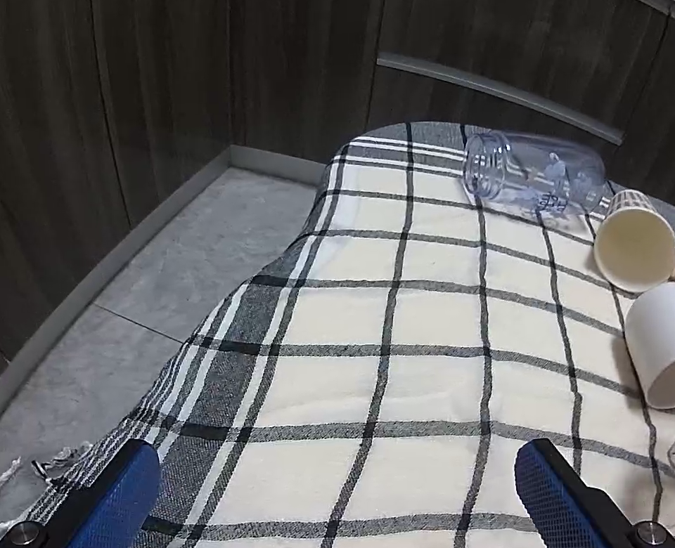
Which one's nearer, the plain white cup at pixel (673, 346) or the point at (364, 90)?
It's the plain white cup at pixel (673, 346).
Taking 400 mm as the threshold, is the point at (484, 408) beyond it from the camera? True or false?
False.
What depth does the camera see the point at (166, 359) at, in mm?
789 mm from the camera.
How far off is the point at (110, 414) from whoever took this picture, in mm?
Estimated at 686 mm.
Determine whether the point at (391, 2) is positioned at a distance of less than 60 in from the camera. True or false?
True.
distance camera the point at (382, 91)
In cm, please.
The point at (382, 91) sits about 97.5 cm away.
